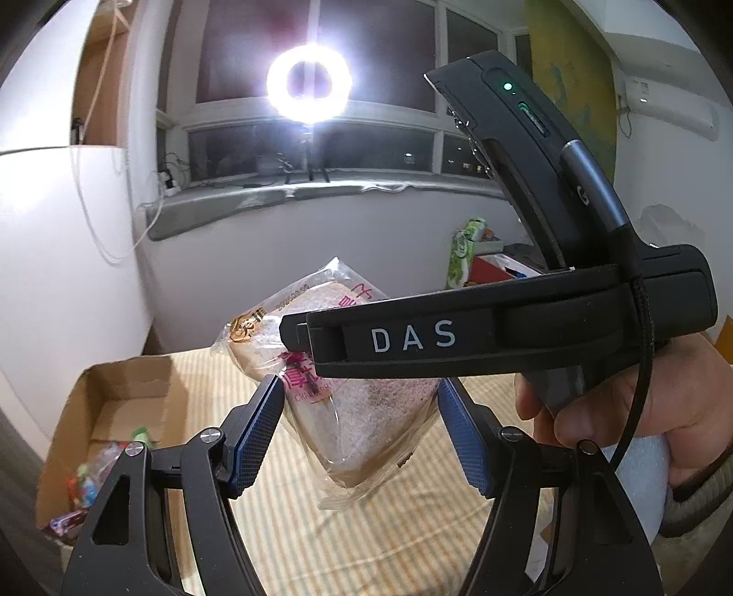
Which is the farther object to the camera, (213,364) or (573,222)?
(213,364)

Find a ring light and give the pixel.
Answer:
(309, 85)

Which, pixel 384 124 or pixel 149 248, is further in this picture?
pixel 384 124

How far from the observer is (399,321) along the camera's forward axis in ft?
0.20

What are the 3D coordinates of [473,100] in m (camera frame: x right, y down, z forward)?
(0.033, -0.059, 0.061)

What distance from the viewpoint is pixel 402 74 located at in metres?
1.31

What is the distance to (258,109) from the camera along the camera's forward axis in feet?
3.70

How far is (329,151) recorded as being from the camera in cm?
140.9

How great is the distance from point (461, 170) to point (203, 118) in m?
1.69

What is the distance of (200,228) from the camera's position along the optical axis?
2.226 feet

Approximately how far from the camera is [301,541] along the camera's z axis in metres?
0.18

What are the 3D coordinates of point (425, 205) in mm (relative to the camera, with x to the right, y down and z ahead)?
(235, -359, 939)

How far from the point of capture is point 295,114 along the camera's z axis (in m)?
0.71

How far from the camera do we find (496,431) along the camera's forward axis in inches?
3.04

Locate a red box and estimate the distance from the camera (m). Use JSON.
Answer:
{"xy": [486, 266], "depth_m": 0.950}

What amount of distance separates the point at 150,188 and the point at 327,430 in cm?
100.5

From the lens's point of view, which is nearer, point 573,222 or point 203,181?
point 573,222

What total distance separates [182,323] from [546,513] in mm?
974

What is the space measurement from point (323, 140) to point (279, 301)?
152.5 centimetres
